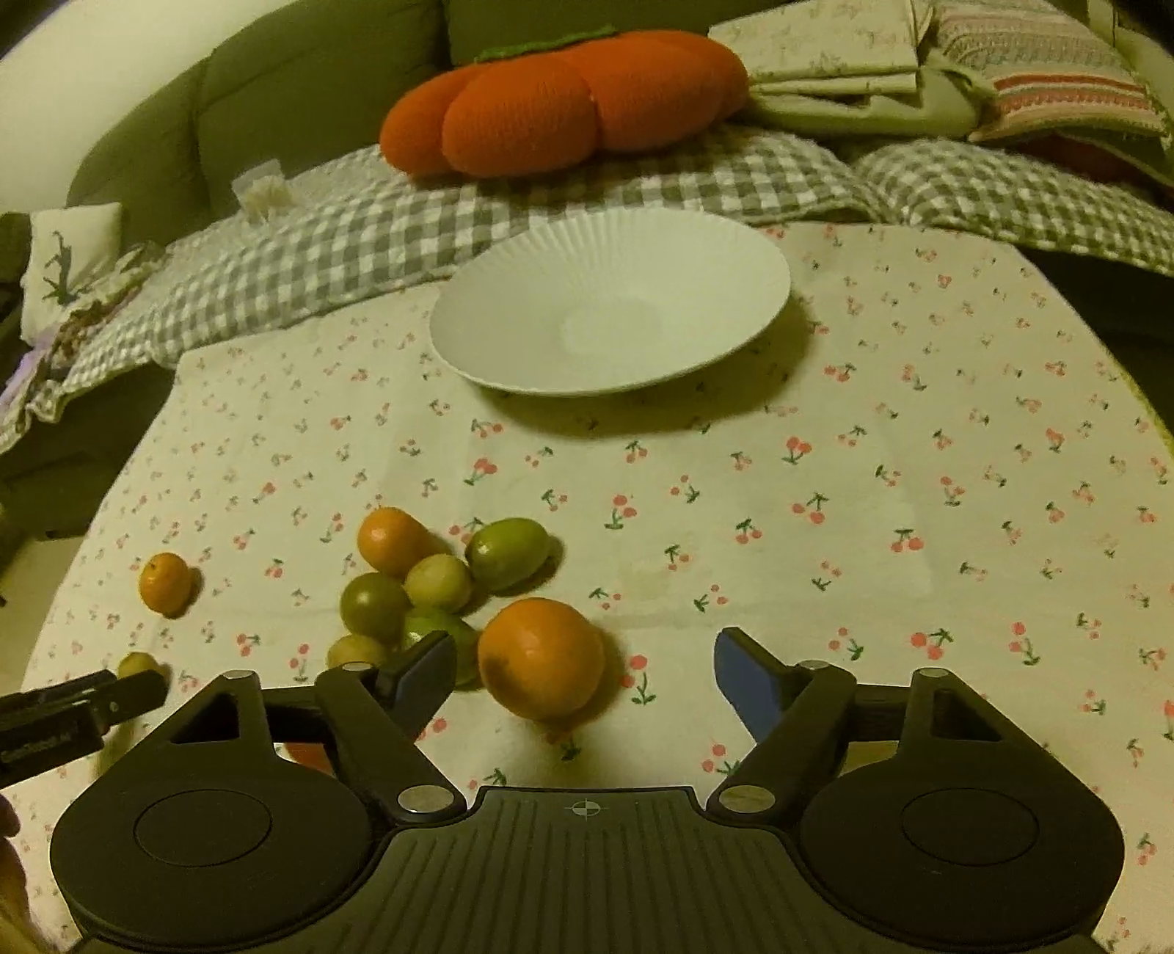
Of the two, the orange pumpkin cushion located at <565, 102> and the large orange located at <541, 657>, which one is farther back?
The orange pumpkin cushion.
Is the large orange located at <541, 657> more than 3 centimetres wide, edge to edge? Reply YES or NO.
YES.
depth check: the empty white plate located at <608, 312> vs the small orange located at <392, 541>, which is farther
The empty white plate.
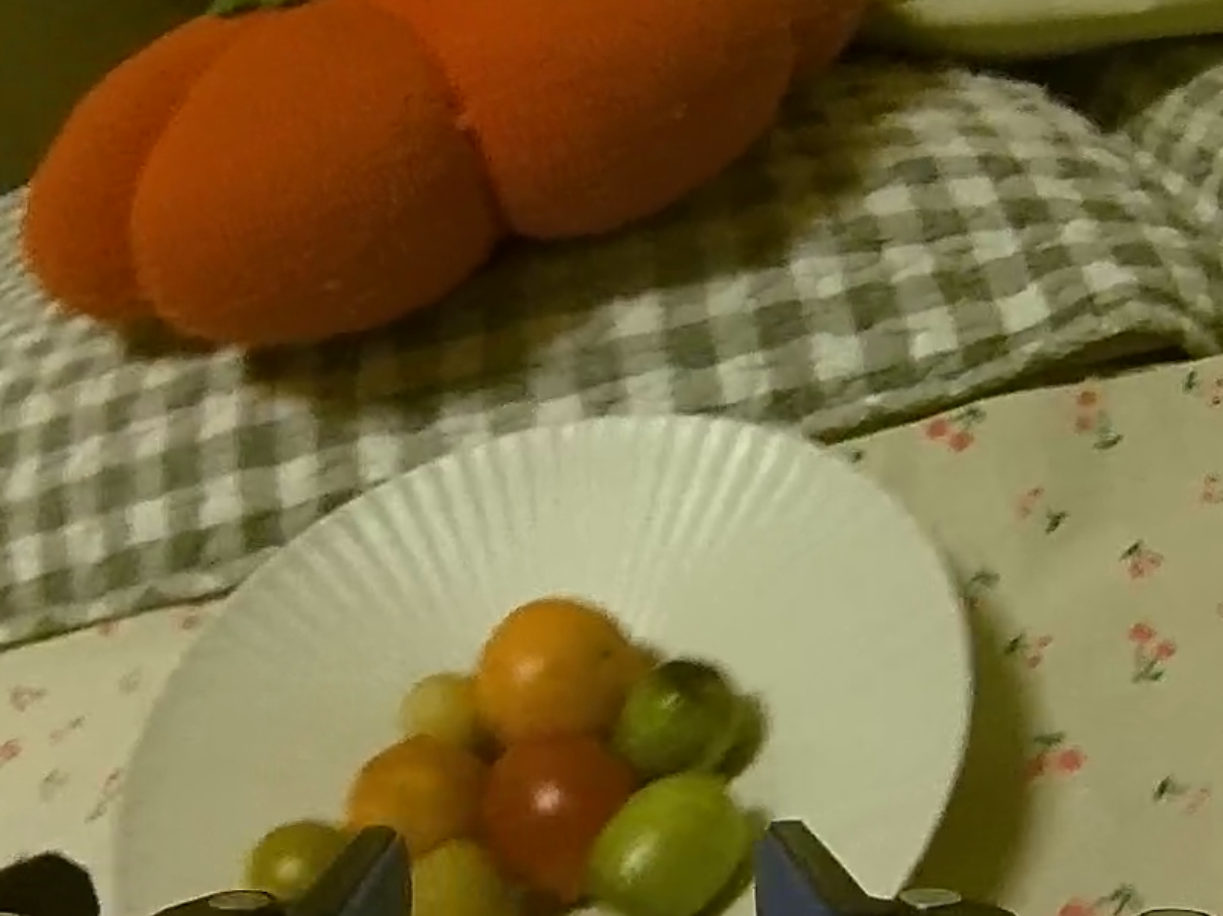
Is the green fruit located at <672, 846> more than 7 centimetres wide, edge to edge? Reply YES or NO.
NO.
